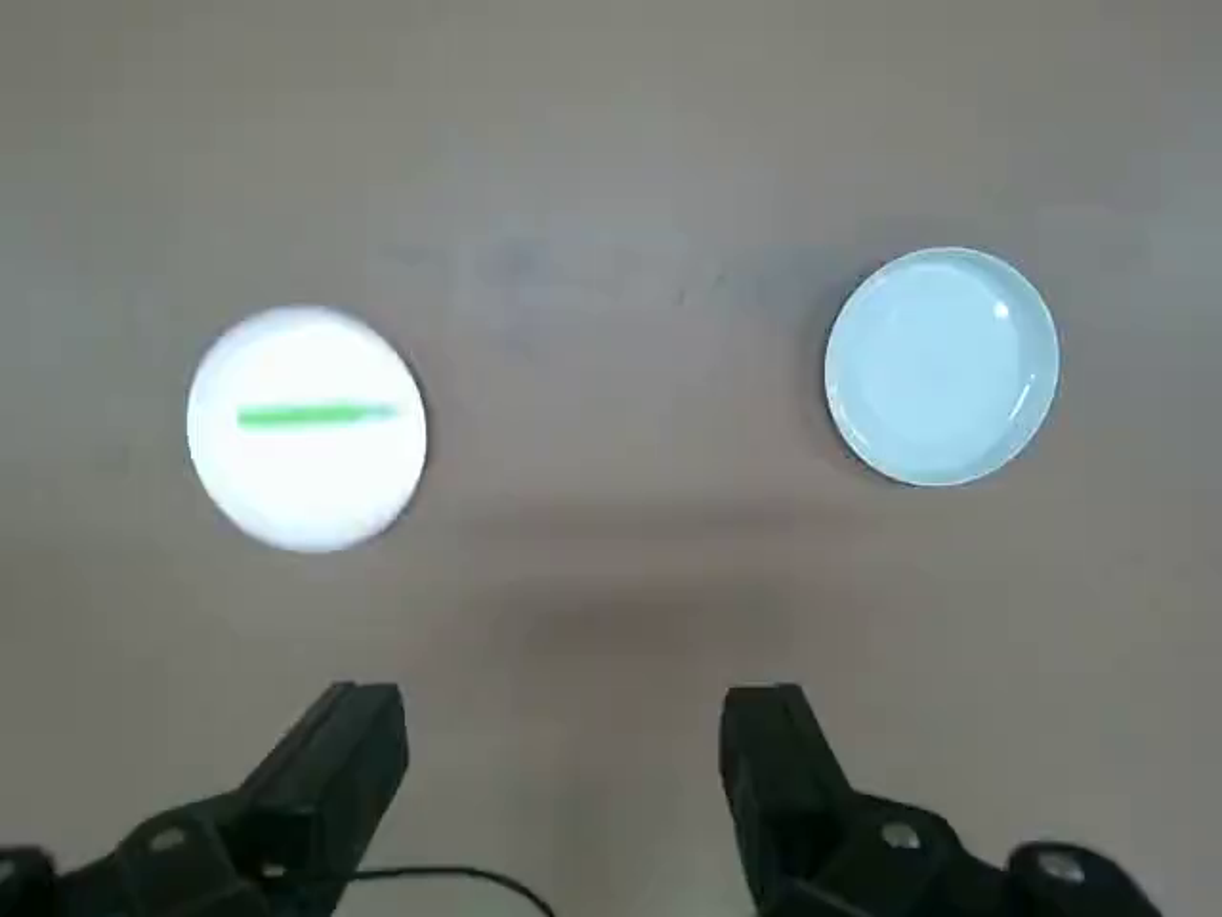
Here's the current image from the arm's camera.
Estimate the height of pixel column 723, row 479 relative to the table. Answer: 0 millimeters
